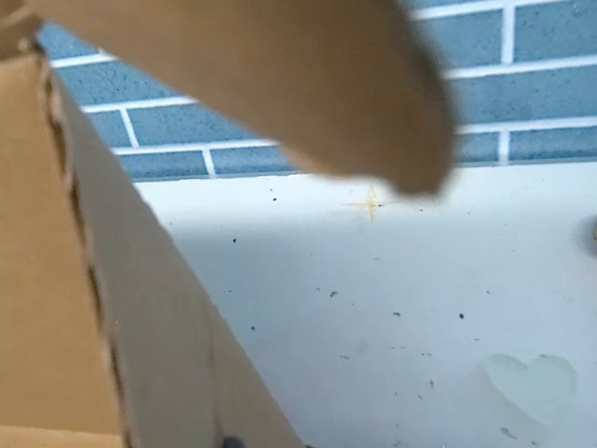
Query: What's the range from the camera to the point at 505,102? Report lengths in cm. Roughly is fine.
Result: 38 cm.
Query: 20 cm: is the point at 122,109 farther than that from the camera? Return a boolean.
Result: True
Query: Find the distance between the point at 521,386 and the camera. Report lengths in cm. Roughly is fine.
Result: 26 cm.
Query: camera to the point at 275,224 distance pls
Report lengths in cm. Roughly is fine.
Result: 36 cm.
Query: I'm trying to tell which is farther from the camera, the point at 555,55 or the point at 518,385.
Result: The point at 555,55.
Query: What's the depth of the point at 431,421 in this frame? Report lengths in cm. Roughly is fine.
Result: 25 cm.
